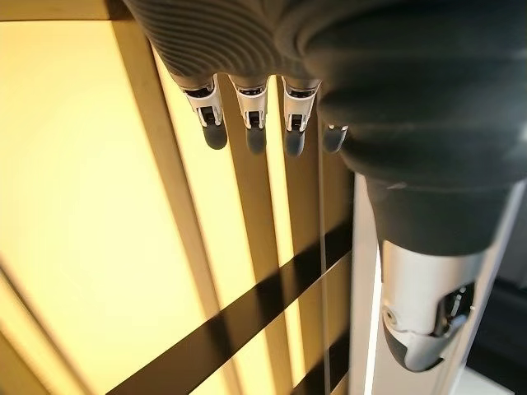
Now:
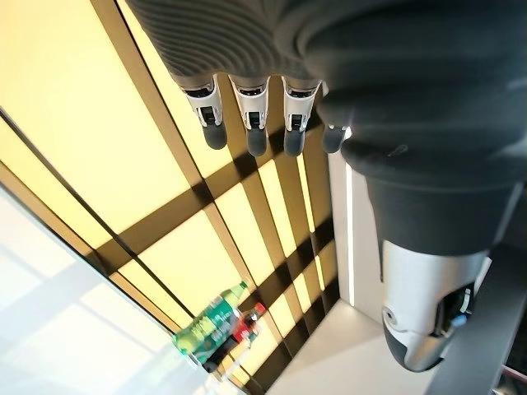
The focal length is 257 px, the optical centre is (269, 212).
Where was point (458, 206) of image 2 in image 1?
on the gripper
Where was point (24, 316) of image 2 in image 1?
out of view
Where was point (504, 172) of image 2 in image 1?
on the gripper
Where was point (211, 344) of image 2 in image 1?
out of view
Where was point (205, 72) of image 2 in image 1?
on the gripper
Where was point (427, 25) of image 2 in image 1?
on the gripper
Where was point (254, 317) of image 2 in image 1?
out of view
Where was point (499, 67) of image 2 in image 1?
on the gripper
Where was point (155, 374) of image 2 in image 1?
out of view
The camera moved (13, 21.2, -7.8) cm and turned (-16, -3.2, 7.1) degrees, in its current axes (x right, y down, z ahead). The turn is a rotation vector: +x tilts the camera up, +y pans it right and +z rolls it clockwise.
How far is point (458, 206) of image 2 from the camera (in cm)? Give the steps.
Match in image 1: it moves with the camera, so can't triangulate
Depth ≈ 6.2 cm
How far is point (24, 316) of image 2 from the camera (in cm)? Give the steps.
Match in image 1: out of view, so can't triangulate
Depth ≈ 54.0 cm
